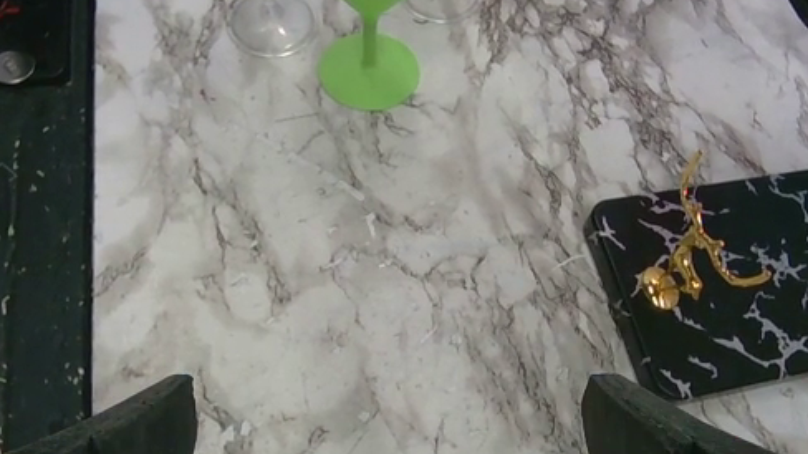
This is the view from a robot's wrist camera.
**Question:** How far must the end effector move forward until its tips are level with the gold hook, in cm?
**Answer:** ~18.4 centimetres

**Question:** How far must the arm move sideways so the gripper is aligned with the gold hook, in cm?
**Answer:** 16.0 centimetres right

